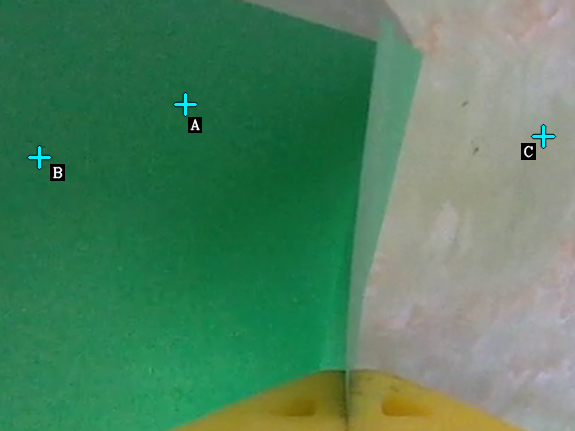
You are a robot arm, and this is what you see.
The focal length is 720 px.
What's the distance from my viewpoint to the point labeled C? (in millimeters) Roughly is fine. 229 mm
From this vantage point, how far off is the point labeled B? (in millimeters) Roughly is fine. 109 mm
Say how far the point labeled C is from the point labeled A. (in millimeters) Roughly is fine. 147 mm
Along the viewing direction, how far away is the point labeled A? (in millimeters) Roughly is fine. 124 mm
